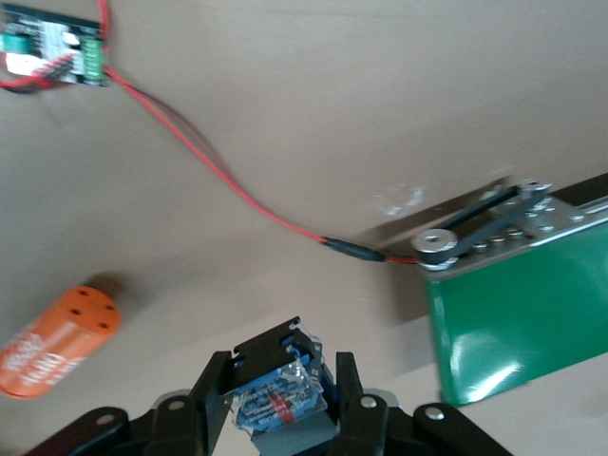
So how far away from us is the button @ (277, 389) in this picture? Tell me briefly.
Maybe 5.1 in.
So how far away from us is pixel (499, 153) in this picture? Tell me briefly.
Maybe 12.0 in.
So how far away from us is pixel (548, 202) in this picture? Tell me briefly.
Maybe 11.8 in.
